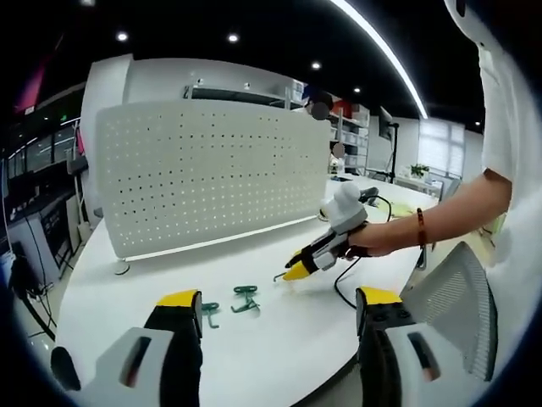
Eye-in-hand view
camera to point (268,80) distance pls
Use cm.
280
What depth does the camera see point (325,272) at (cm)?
38
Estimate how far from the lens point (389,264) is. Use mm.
385
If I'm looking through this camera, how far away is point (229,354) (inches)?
7
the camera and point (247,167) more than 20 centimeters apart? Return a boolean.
true
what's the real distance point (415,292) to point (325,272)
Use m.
0.21
